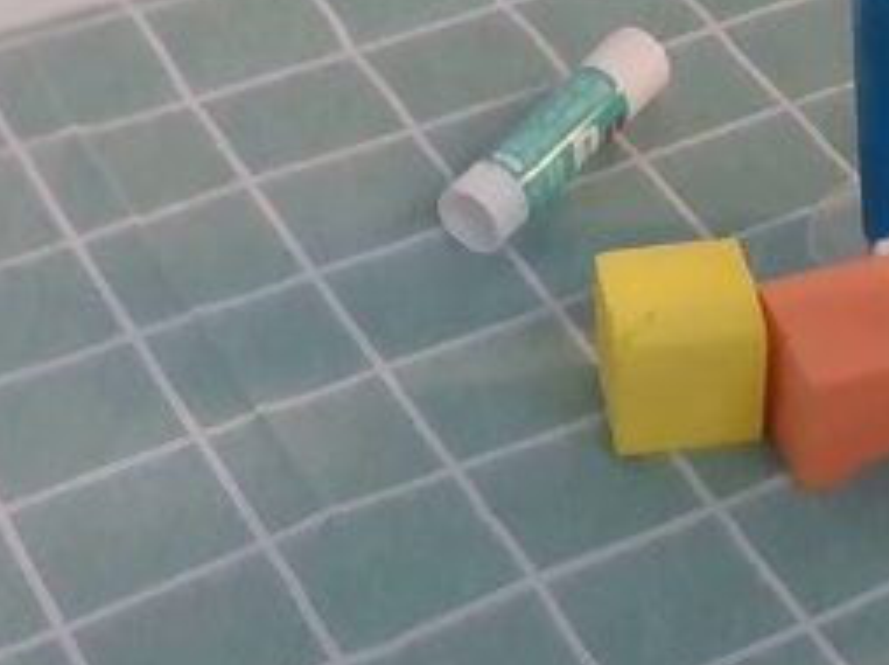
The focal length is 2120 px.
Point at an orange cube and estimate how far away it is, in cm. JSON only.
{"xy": [862, 348], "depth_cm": 48.0}
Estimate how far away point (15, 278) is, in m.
0.535
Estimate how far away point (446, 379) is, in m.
0.519
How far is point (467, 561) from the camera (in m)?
0.482
